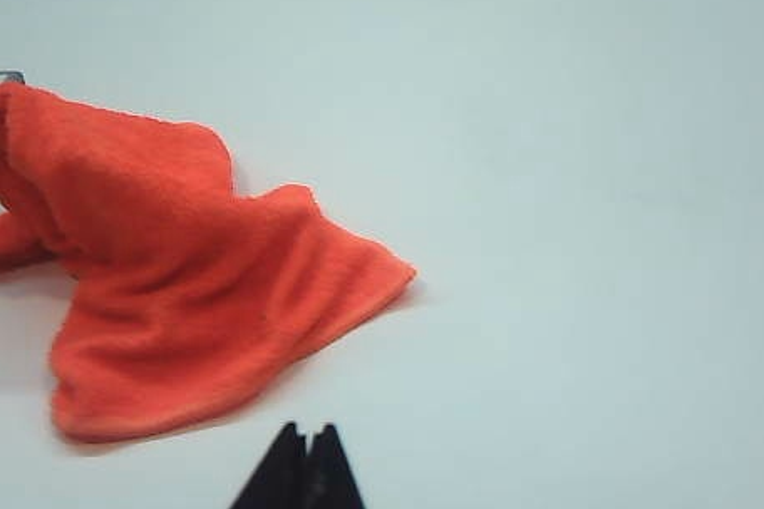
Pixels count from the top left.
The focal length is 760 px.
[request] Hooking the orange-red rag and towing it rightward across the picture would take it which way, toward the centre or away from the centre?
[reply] toward the centre
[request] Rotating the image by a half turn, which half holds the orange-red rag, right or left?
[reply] right
